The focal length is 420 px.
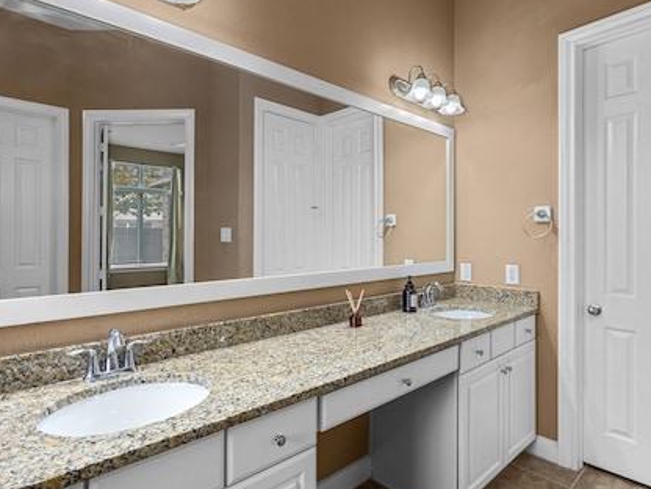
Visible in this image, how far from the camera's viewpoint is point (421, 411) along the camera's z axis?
6.22ft

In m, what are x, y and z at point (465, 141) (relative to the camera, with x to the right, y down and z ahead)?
(0.89, -0.66, 2.67)

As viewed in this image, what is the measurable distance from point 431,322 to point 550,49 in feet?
5.47

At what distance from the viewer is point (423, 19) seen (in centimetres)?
249

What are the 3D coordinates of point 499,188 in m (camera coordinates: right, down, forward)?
(1.05, -0.34, 2.51)

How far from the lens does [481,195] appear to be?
259 cm

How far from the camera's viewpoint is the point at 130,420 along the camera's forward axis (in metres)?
1.14

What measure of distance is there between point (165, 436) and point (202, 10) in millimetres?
1411

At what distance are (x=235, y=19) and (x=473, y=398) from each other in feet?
6.11

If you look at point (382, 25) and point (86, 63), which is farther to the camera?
point (382, 25)

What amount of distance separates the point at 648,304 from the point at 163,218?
2282 mm

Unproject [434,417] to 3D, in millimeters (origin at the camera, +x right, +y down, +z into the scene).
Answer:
(474, 754, 1840)

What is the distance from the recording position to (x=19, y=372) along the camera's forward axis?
1.10m

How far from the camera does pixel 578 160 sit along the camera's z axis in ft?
7.35

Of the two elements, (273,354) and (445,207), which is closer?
(273,354)

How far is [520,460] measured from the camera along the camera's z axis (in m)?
2.36

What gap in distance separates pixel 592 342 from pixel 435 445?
1.09 m

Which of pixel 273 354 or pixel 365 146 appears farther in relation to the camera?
pixel 365 146

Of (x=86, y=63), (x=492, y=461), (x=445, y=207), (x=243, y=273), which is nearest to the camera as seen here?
(x=86, y=63)

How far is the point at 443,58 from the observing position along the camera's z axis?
266 cm

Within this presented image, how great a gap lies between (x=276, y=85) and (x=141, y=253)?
0.89m

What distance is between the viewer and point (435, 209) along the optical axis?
2579mm

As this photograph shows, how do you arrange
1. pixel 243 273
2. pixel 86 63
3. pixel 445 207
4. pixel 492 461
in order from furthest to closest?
pixel 445 207 → pixel 492 461 → pixel 243 273 → pixel 86 63
